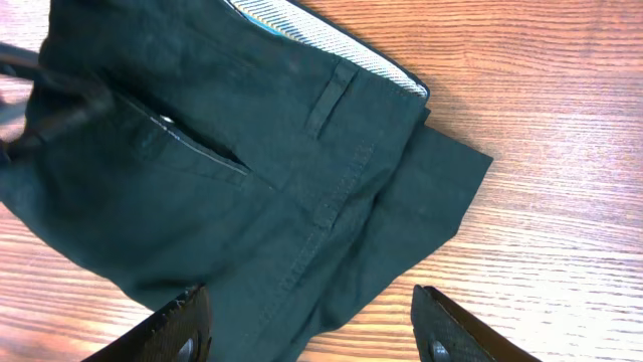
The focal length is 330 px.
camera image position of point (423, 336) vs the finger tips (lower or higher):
Lower.
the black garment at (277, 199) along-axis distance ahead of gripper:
14.6 cm.
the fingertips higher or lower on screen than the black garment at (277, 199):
Lower.
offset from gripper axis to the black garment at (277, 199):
Left by 3.2 cm, down by 4.4 cm.
